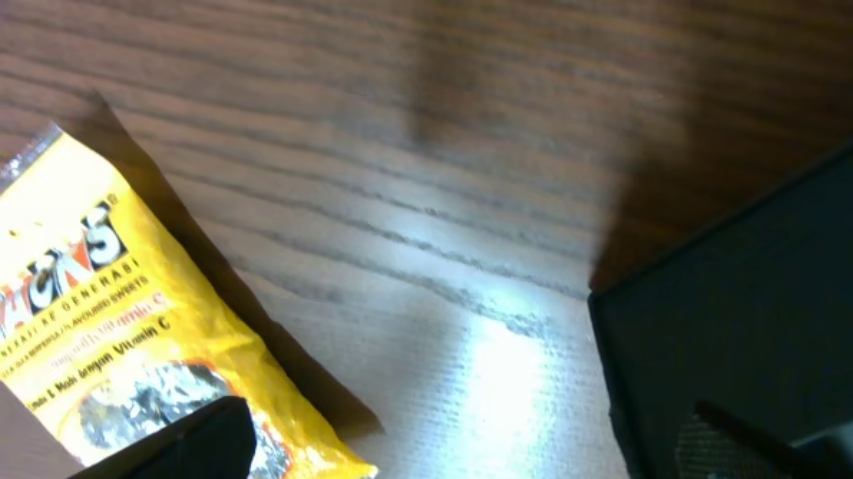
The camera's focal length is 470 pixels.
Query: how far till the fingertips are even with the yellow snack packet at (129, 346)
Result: Only counting the approach direction, the yellow snack packet at (129, 346) is forward of the fingertip plane by 6.6 centimetres.
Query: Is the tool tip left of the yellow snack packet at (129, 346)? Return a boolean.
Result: False
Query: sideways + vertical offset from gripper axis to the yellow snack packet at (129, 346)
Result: In the tool frame, pointing the fingers straight at the yellow snack packet at (129, 346) calls for a shift of 12.1 centimetres to the left and 3.1 centimetres down.
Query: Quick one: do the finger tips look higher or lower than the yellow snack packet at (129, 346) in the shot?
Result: The finger tips are lower in the shot.
